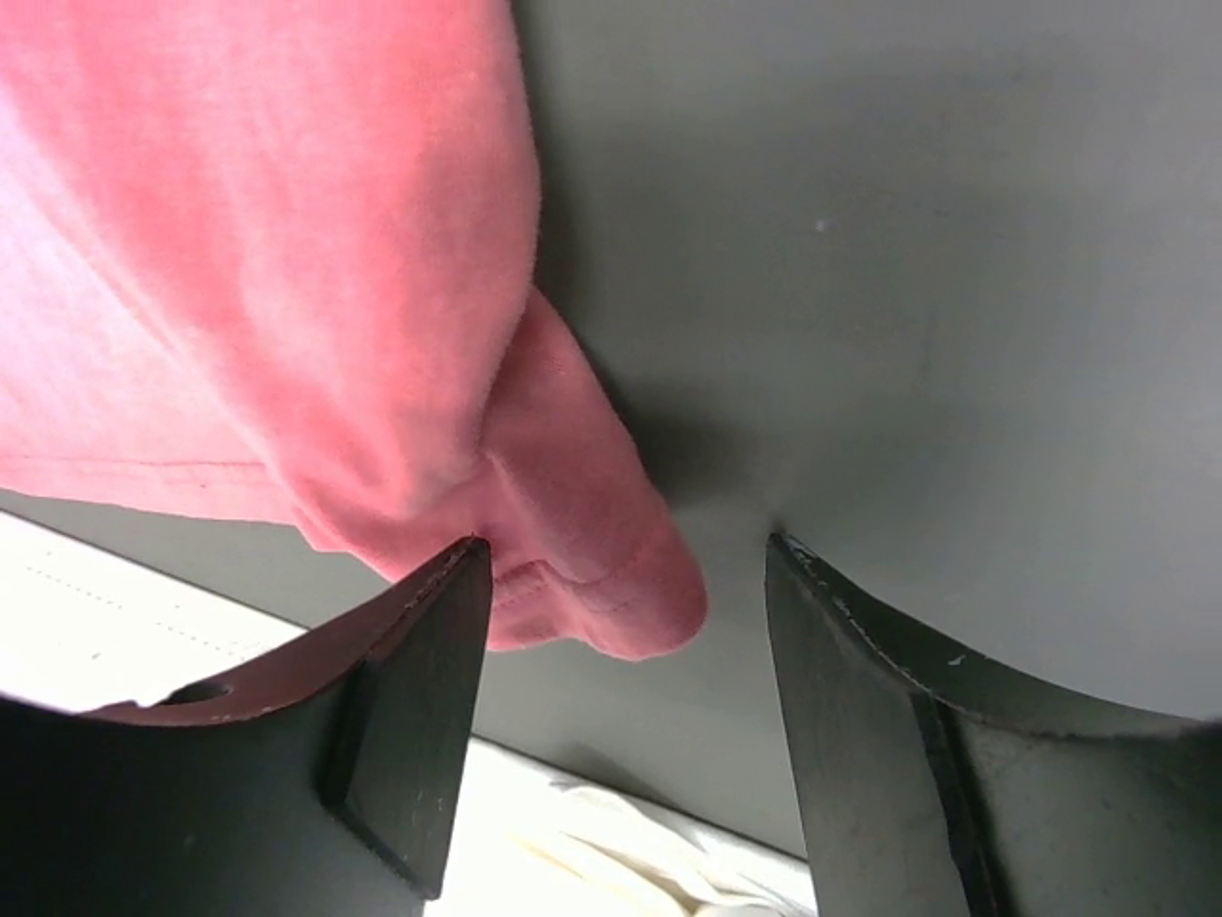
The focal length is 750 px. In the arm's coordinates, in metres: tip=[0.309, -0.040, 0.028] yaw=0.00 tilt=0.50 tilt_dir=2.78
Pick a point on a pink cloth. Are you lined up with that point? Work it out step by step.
Pink cloth: pixel (273, 316)
Going straight down, the gripper lands at: (625, 555)
Error right in the picture ≈ -0.053 m
Error up in the picture ≈ 0.051 m
Picture right, in the arm's axes = (cos(yaw), sin(yaw)) = (cos(0.00), sin(0.00)) = (1.000, 0.000)
Picture up, in the arm's axes = (-sin(yaw), cos(yaw)) = (0.000, 1.000)
Move = error right × picture right + error up × picture up = -0.053 × (1.000, 0.000) + 0.051 × (0.000, 1.000) = (-0.053, 0.051) m
New position = tip + move = (0.309, -0.040) + (-0.053, 0.051) = (0.256, 0.011) m
Length of the move = √((-0.053)² + 0.051²) = 0.074 m
Lined up (within 0.02 m)? 0.074 ≥ 0.02, so no
